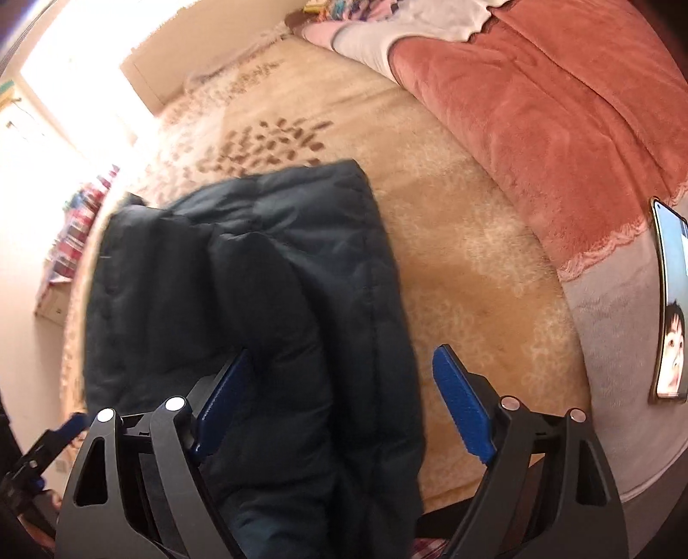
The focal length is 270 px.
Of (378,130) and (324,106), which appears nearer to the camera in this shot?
(378,130)

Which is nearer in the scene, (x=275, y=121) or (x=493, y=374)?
(x=493, y=374)

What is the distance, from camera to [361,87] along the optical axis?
1.240 ft

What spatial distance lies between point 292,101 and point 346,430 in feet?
1.786

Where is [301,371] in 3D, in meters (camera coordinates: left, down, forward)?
(0.020, 0.044, 0.123)

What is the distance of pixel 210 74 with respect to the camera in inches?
40.81

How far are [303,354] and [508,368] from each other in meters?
0.138

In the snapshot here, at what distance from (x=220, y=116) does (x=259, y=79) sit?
21.2 centimetres

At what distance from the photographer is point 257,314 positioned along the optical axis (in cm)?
12.1

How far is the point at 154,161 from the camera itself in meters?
0.609

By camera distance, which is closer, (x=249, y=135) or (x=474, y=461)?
(x=474, y=461)

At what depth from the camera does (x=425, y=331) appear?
182 millimetres

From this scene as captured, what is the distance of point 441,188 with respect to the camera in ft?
0.765

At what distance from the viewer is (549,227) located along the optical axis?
0.146m

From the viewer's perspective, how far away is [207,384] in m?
0.081

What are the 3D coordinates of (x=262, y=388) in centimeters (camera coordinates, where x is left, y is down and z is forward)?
(3.9, 5.2, 12.0)

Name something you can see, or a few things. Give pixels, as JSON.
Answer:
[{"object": "lit phone", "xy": [671, 301]}]

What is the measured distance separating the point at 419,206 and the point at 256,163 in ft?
0.842
